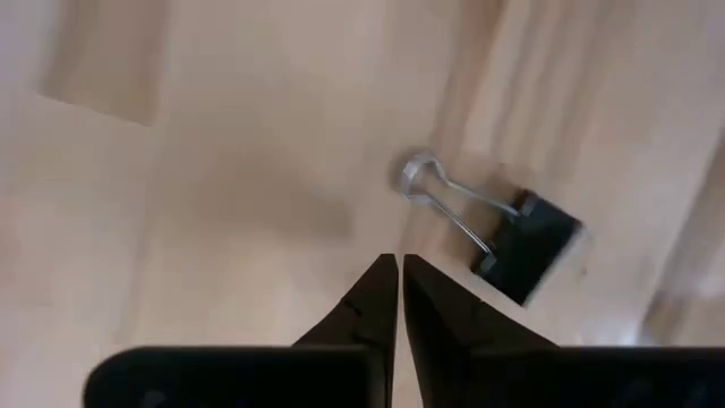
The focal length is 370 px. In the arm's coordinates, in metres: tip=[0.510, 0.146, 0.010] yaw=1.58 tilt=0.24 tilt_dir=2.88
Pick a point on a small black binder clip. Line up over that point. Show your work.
Small black binder clip: pixel (527, 245)
Where the gripper would land: (401, 260)
Gap right in the picture ≈ 0.039 m
Gap up in the picture ≈ 0.006 m
Picture right, in the arm's axes = (cos(yaw), sin(yaw)) = (cos(1.58), sin(1.58)) = (-0.009, 1.000)
Picture up, in the arm's axes = (-sin(yaw), cos(yaw)) = (-1.000, -0.009)
Move = gap right × picture right + gap up × picture up = 0.039 × (-0.009, 1.000) + 0.006 × (-1.000, -0.009) = (-0.006, 0.039) m
New position = tip + move = (0.510, 0.146) + (-0.006, 0.039) = (0.504, 0.185) m
Distance to move = √((-0.006)² + 0.039²) = 0.039 m
Lined up before moving (within 0.02 m)? 0.039 ≥ 0.02, so no
